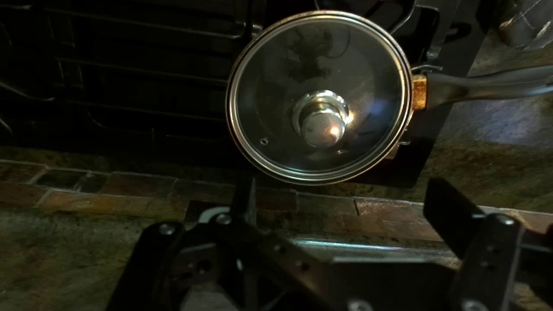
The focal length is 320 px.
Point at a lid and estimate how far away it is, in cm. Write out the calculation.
Pixel: (319, 92)
Endpoints: (227, 97), (409, 97)
Size in pixels = 409 - 227 = 182 px
Real size: about 18.8 cm
Depth = focal length * real size / size in pixels = 320 * 18.8 / 182 = 33.1 cm
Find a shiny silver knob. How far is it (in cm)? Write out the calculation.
Pixel: (319, 115)
Endpoints: (313, 146), (327, 90)
Size in pixels = sqrt((327 - 313)^2 + (146 - 90)^2) = 58 px
Real size: about 5.8 cm
Depth = focal length * real size / size in pixels = 320 * 5.8 / 58 = 32.0 cm
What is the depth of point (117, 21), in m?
0.336
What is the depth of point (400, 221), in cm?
49.6
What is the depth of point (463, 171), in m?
0.507
